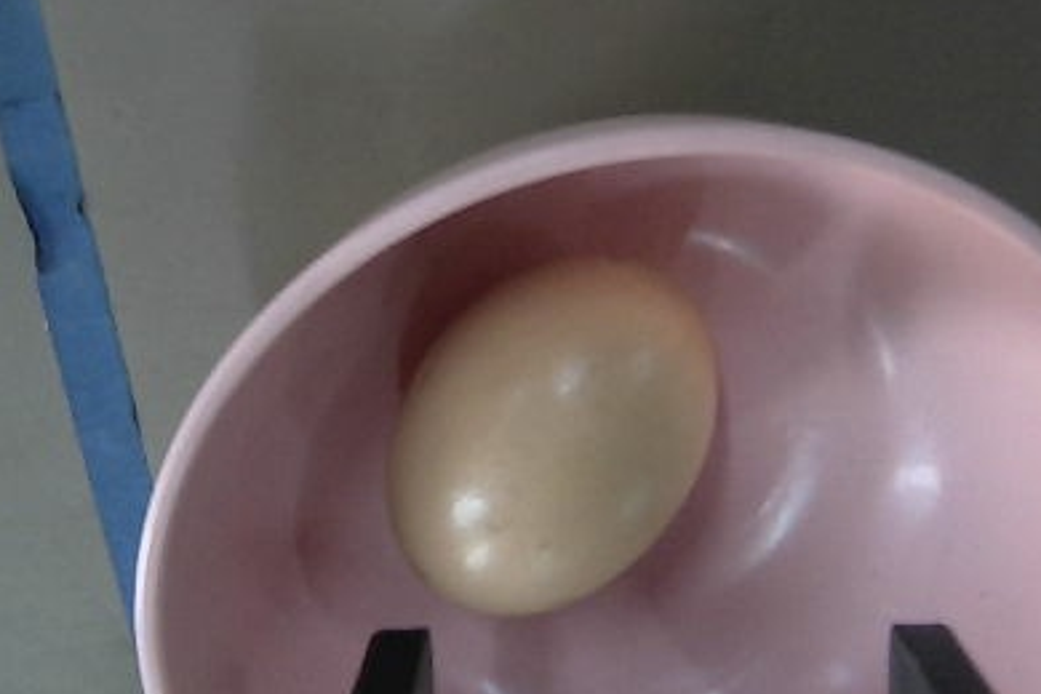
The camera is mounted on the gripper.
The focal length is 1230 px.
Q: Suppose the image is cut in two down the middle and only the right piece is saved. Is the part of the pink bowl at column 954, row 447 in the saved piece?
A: yes
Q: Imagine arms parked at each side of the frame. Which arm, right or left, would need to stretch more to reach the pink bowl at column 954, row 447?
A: left
